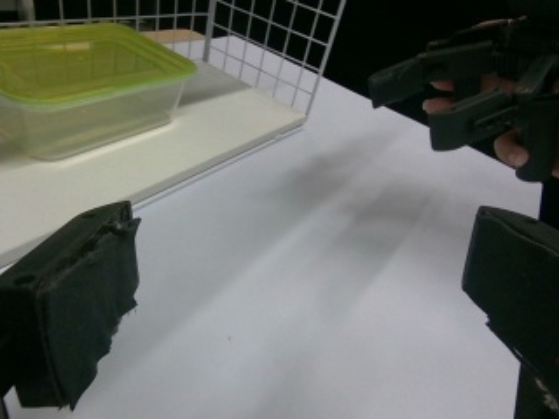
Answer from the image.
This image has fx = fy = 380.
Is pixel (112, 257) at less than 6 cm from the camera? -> No.
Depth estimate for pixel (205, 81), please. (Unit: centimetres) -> 41.6 cm.
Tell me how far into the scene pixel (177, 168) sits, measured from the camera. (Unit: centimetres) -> 28.1 cm.
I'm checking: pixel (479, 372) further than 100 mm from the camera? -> Yes.
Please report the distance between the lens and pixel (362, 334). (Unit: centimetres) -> 22.6 cm.
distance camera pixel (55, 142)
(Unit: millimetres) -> 241 mm.
